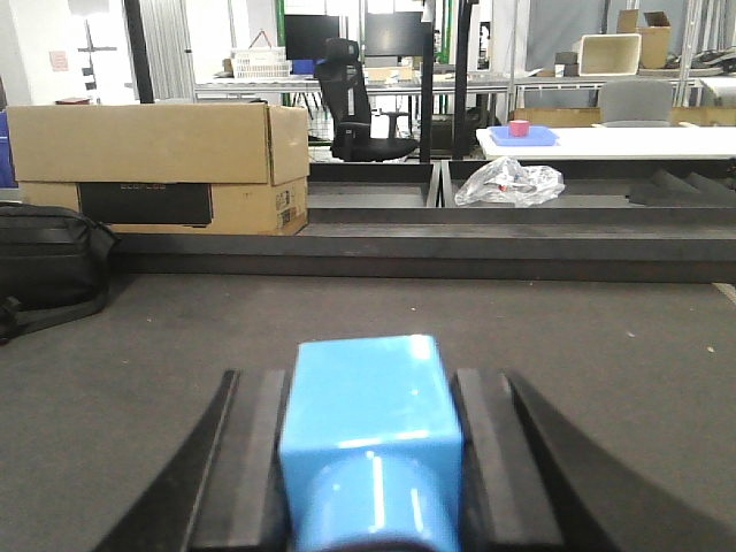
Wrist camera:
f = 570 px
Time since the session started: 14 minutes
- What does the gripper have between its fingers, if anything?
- It has a light blue block-like object between its fingers.
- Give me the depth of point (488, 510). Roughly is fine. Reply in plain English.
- Point (488, 510) sits about 8 cm away.
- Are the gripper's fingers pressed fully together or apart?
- Apart, partly open
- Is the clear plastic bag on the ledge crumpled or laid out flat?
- Crumpled
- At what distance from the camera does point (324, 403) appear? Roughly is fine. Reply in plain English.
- Its depth is about 10 cm.
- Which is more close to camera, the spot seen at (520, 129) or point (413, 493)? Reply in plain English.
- Point (413, 493) is nearer the lens.
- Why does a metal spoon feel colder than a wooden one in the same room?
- Metal conducts heat away from your hand faster than wood does.
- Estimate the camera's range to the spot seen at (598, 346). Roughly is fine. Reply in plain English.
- The camera is 74 cm from the spot seen at (598, 346).
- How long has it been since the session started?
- 14 minutes
